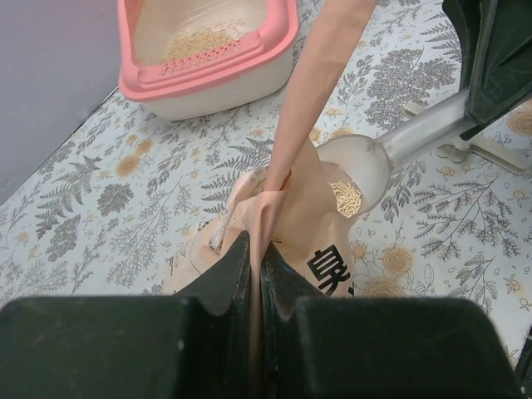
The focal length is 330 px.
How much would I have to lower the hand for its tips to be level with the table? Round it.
20 centimeters
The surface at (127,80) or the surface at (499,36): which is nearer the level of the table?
the surface at (127,80)
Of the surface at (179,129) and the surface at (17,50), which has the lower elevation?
the surface at (179,129)
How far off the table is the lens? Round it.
33 centimeters
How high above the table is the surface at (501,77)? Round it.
17 centimeters
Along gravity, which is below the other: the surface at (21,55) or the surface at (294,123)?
the surface at (21,55)
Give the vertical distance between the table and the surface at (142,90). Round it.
9 centimeters
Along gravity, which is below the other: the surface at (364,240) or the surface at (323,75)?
the surface at (364,240)
